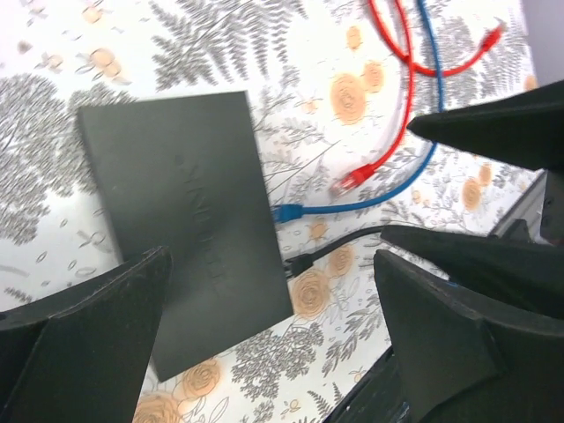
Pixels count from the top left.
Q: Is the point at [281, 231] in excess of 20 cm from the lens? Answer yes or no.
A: Yes
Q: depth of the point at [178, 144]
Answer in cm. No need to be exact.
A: 20
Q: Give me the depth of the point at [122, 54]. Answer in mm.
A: 206
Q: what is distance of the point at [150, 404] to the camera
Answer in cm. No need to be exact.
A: 22
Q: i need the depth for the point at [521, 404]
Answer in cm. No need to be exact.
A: 6
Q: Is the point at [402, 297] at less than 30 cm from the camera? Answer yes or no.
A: Yes
